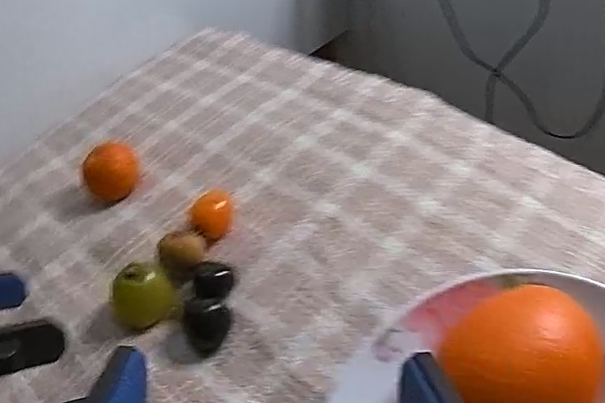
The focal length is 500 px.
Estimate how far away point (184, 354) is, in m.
0.239
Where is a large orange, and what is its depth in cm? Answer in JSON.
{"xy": [527, 357], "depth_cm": 14.0}
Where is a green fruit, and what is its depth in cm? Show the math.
Location: (142, 295)
Edges: (114, 313), (167, 277)
Apparent span = sqrt((167 - 114)**2 + (313 - 277)**2) = 64 px
Actual span ~ 3.3 cm
Depth = focal length * actual span / apparent span = 500 * 3.3 / 64 = 25.8 cm
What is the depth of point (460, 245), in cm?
25.8
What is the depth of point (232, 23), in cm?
53.7
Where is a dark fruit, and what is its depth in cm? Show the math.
Location: (205, 321)
Edges: (199, 354), (211, 299)
Apparent span = sqrt((211 - 199)**2 + (354 - 299)**2) = 56 px
Actual span ~ 2.8 cm
Depth = focal length * actual span / apparent span = 500 * 2.8 / 56 = 25.0 cm
